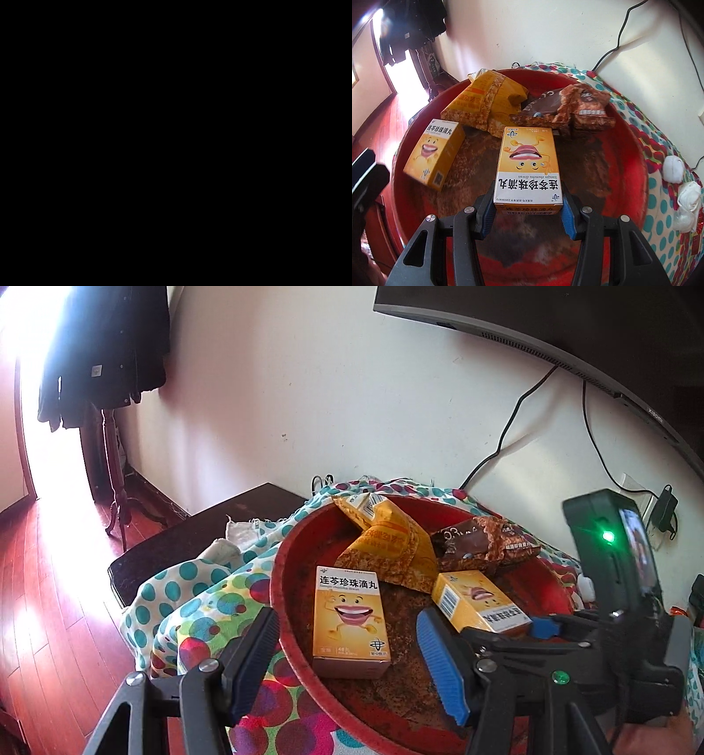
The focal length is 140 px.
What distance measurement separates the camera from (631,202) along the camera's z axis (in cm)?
11.5

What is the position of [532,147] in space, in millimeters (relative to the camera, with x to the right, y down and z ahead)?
(4, -1, 122)

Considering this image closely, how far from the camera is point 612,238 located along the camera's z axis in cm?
6.1

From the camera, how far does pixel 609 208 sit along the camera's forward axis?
5.11 inches

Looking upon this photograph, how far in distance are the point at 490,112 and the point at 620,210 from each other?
20.0 cm

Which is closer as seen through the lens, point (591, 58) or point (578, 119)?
point (578, 119)

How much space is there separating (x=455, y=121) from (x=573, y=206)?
16.9 cm

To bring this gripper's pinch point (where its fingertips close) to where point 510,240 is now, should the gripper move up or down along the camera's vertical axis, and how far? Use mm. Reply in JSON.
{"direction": "down", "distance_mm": 55}

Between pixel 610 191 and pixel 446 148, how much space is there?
204 millimetres

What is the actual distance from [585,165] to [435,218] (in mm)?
166

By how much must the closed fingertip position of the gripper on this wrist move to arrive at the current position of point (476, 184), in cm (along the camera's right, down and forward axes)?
(-5.9, 0.3, 1.4)

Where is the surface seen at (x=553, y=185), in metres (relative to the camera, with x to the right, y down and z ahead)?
(0.019, 0.028, 0.099)

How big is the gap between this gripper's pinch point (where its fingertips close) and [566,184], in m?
0.047

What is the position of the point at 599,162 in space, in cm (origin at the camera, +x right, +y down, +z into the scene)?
(9.6, 1.7, 16.4)

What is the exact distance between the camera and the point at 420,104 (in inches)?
46.55

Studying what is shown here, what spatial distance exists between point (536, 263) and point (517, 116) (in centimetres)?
15.8

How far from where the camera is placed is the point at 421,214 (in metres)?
0.112

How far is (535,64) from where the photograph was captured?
1.282 ft

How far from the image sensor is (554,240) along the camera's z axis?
0.113 m

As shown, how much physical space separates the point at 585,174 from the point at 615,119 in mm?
98

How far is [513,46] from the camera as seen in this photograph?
418mm

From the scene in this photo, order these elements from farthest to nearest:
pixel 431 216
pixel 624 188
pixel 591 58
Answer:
pixel 591 58, pixel 624 188, pixel 431 216

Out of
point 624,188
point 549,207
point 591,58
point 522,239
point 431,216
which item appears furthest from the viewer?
point 591,58

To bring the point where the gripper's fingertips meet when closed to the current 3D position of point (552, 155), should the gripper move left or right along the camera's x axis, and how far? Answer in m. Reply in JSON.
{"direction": "right", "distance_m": 0.021}

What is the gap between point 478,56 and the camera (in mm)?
629

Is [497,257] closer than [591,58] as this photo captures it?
Yes
